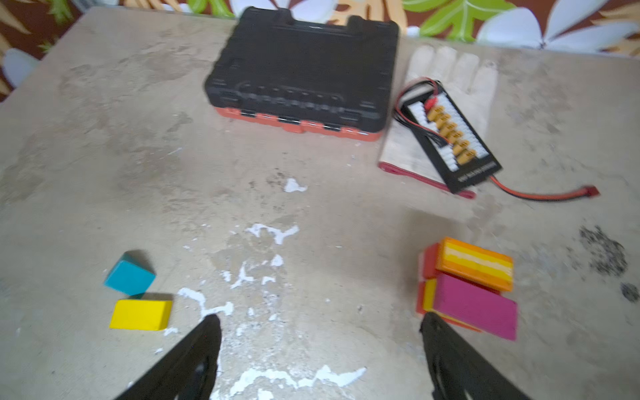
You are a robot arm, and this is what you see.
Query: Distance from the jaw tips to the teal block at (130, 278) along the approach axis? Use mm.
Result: Close to 138 millimetres.
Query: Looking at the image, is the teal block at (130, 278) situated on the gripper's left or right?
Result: The answer is left.
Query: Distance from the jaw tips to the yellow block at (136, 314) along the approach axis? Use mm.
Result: 111 millimetres from the fingertips.
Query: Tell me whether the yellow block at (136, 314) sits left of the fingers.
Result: yes
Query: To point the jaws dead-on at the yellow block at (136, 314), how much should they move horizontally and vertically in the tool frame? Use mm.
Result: Move the gripper 202 millimetres left and 134 millimetres down.
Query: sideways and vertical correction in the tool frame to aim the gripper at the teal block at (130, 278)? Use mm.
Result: The alignment correction needed for the teal block at (130, 278) in gripper coordinates is 220 millimetres left and 110 millimetres down.
